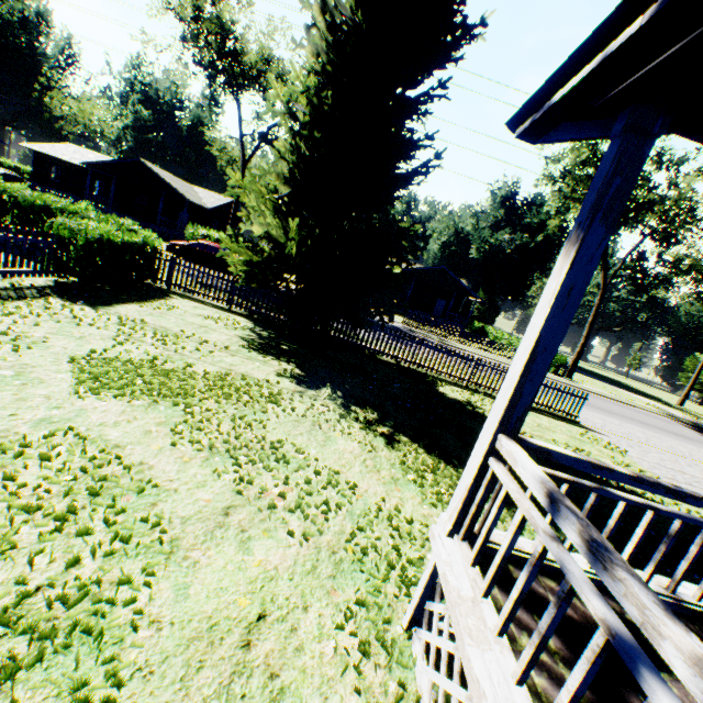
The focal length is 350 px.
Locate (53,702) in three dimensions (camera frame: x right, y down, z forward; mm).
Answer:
(-1750, 2059, 2062)

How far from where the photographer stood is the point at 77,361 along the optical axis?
5.90 m

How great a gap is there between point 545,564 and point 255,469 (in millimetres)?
3449

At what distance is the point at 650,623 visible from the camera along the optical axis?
132 cm

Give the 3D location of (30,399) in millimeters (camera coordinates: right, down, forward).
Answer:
(-4249, 632, 4648)

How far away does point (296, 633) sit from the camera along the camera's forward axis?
288 cm

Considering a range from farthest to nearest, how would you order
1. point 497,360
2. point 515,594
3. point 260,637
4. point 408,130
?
point 497,360
point 408,130
point 260,637
point 515,594

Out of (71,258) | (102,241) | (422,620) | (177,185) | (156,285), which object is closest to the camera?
(422,620)

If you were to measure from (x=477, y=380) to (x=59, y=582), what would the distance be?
45.6 ft

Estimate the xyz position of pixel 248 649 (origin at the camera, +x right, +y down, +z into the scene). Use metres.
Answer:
(-0.78, 2.25, 2.66)

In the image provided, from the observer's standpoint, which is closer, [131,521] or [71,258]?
[131,521]

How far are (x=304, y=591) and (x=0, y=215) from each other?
16.3 meters

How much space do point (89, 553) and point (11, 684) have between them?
3.12 feet

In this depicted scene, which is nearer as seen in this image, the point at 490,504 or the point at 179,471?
the point at 490,504

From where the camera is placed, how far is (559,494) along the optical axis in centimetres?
203

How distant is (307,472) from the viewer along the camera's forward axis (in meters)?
5.07

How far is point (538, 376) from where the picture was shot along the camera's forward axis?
2668 mm

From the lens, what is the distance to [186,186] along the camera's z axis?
40.8m

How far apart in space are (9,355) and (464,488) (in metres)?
6.90

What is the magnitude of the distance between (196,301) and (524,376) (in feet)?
42.8

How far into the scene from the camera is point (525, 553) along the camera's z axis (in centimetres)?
305

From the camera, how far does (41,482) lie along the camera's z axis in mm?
3404

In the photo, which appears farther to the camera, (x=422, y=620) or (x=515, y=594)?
(x=422, y=620)
